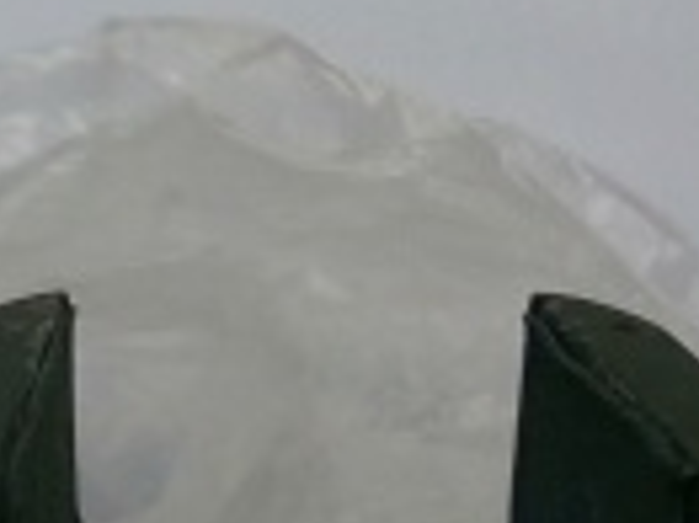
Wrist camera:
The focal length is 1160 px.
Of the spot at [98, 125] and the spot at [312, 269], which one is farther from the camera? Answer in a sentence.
Between the spot at [98, 125] and the spot at [312, 269], the one that lies farther from the camera is the spot at [98, 125].
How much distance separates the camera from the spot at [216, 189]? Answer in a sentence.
From where the picture was taken, the spot at [216, 189] is about 24.2 cm away.
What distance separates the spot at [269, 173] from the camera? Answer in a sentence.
In this image, the depth of the spot at [269, 173] is roughly 24.3 cm.
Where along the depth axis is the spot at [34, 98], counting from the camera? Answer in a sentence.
Along the camera's viewing axis, the spot at [34, 98] is 27.2 cm out.
